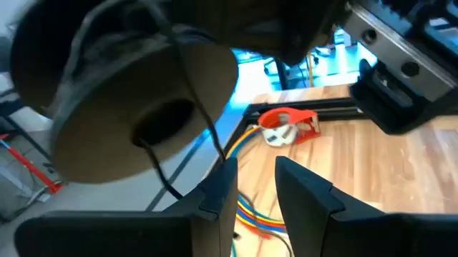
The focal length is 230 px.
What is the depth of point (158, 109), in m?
0.070
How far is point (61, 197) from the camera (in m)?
2.315
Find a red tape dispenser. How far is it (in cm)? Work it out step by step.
Location: (288, 124)
Edge pixels: (261, 130), (317, 121)
Size in pixels = sqrt((317 - 261)^2 + (130 - 121)^2) = 57 px
True size: about 12.4 cm
Depth = focal length * true size / size in pixels = 230 * 12.4 / 57 = 50.0 cm
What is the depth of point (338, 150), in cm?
47.1
